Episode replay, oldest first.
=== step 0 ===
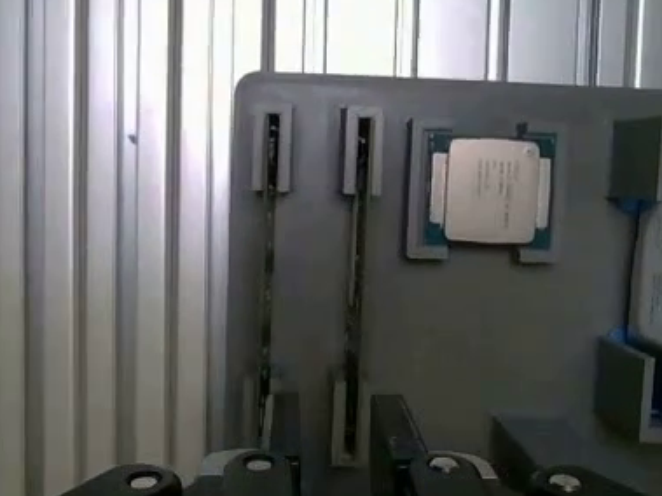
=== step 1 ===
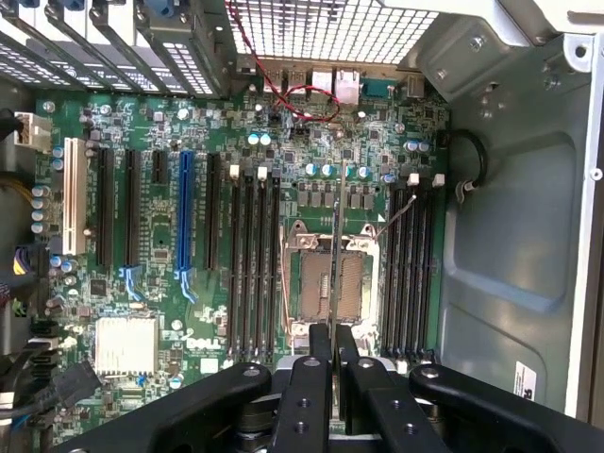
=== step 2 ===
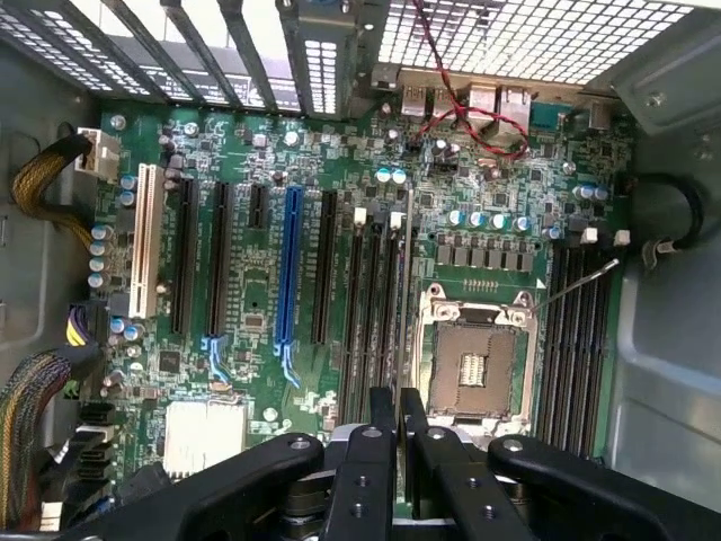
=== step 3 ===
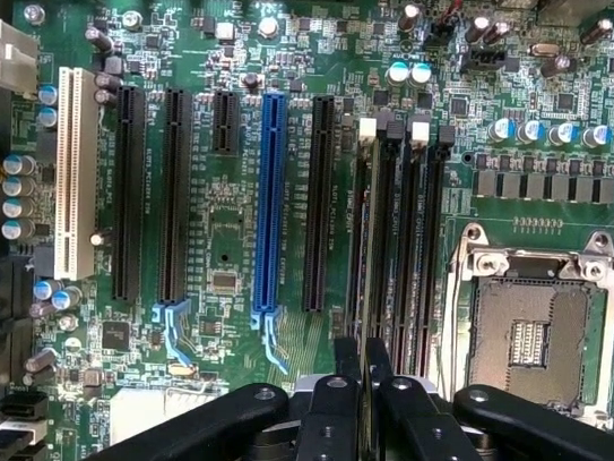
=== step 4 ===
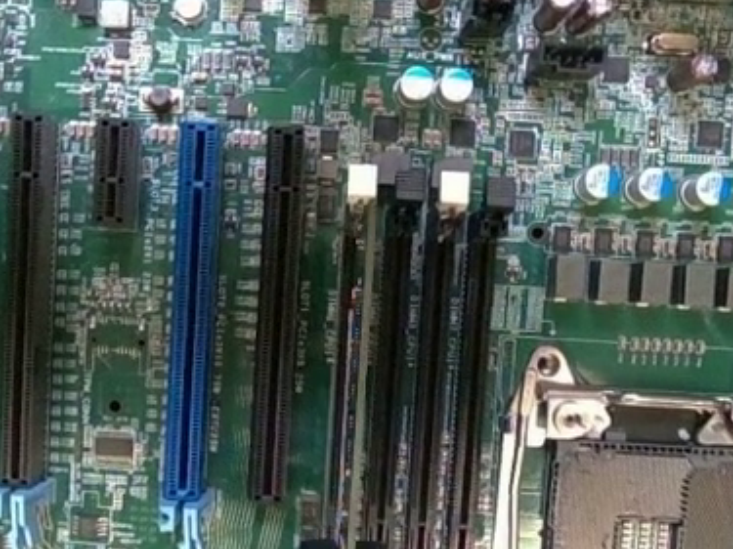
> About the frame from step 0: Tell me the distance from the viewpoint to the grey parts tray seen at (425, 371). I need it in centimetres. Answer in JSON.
{"value_cm": 30.3}
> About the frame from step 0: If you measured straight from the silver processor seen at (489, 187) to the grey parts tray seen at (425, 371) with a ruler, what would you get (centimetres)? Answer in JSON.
{"value_cm": 8.4}
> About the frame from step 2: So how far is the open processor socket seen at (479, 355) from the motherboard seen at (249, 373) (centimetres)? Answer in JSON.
{"value_cm": 14.0}
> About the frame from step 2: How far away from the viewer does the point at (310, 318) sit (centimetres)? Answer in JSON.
{"value_cm": 26.7}
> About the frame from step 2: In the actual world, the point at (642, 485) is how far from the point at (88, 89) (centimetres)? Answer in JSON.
{"value_cm": 29.5}
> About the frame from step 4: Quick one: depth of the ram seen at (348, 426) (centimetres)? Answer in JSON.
{"value_cm": 19.0}
